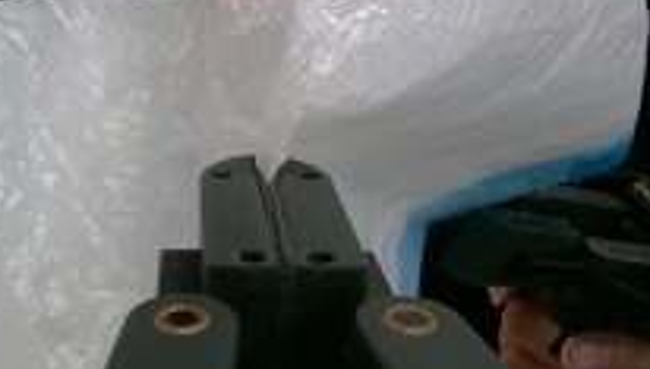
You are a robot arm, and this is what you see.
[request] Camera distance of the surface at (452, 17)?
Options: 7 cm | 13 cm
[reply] 13 cm
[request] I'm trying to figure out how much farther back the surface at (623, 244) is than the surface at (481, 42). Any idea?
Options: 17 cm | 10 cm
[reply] 10 cm
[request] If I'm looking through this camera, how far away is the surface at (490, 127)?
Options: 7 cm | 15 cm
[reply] 15 cm
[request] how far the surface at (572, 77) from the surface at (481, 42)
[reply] 3 cm
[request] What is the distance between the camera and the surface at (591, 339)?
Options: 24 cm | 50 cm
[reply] 24 cm
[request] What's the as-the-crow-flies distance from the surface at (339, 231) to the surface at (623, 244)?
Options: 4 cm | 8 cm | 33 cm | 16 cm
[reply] 16 cm
